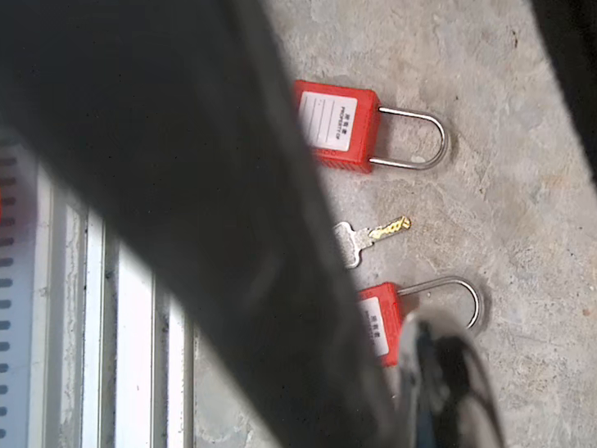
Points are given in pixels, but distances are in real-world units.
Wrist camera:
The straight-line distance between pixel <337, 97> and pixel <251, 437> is 175 millimeters.
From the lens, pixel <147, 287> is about 343 millimeters away.
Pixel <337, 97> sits 300 millimeters from the camera.
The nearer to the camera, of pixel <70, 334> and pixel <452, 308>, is pixel <452, 308>.
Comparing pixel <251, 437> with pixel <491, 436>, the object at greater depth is pixel <251, 437>.
